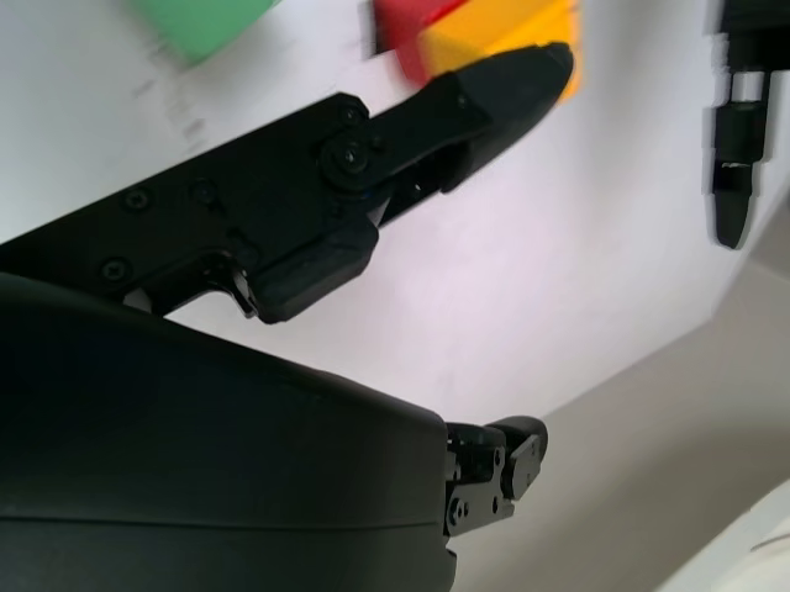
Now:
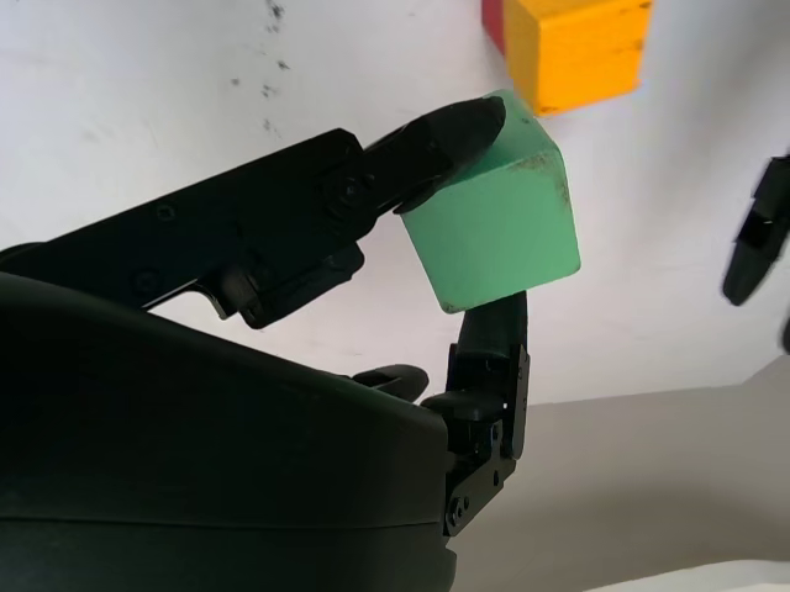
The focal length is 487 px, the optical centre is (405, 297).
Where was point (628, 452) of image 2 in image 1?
[639, 418]
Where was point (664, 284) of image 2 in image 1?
[621, 253]
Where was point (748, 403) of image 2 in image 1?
[719, 331]
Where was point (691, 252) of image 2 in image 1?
[635, 216]
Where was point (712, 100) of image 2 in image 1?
[614, 78]
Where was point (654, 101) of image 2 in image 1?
[568, 95]
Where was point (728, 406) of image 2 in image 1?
[704, 340]
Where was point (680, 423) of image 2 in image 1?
[672, 373]
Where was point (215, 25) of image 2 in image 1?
[136, 160]
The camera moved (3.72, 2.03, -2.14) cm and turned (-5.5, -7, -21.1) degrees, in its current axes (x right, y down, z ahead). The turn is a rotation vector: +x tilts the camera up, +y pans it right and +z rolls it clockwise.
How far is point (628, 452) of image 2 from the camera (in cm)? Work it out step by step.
In image 1: (639, 418)
Lens distortion: small
Corrected for the turn = (639, 418) rotated by (5.5, 7, 21.1) degrees = (653, 465)
Disparity in x = 653 - 628 = 25 px
Pixels from centre = 653 - 405 = 248 px
Depth = (focal length · move right - pixels from centre · move ahead) / disparity = (487 · 3.72 - 248 · (-2.14)) / 25 = (1811.64 - (-530.72)) / 25 = 2342.36 / 25 = 93.7 cm
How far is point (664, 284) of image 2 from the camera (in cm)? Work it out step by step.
In image 1: (621, 253)
Lens distortion: small
Corrected for the turn = (621, 253) rotated by (5.5, 7, 21.1) degrees = (707, 300)
Disparity in x = 707 - 664 = 43 px
Pixels from centre = 707 - 405 = 302 px
Depth = (focal length · move right - pixels from centre · move ahead) / disparity = (487 · 3.72 - 302 · (-2.14)) / 43 = (1811.64 - (-646.28)) / 43 = 2457.92 / 43 = 57.2 cm
